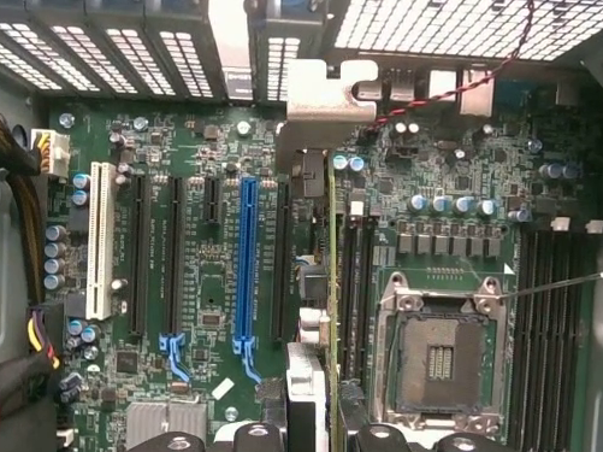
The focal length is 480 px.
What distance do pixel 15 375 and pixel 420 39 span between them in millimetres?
240

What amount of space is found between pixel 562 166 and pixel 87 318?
0.943 feet

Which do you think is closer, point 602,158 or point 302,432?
point 302,432

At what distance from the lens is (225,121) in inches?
10.75

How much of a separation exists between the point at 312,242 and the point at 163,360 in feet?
0.360

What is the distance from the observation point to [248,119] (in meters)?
0.274

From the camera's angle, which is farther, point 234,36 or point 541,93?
point 541,93

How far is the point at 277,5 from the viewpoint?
167 mm

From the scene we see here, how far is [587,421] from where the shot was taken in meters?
0.281

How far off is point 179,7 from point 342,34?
88mm

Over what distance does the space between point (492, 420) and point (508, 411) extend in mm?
12

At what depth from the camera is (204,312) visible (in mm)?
269

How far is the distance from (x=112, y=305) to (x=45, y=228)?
5.8 centimetres

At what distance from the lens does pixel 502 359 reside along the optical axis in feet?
0.923

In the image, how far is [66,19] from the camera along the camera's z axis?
0.555ft

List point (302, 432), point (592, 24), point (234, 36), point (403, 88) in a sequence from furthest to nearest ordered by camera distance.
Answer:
point (403, 88)
point (592, 24)
point (234, 36)
point (302, 432)

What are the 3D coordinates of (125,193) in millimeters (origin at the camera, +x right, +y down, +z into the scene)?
(-100, -18, 267)

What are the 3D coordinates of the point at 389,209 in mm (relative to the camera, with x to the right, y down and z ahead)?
(51, -10, 278)

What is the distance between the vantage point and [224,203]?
0.271 m

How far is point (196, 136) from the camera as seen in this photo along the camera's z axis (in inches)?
10.70

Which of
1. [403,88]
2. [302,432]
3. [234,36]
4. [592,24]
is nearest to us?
[302,432]

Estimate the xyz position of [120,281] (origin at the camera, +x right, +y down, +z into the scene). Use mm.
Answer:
(-100, 31, 258)

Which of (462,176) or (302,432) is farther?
(462,176)
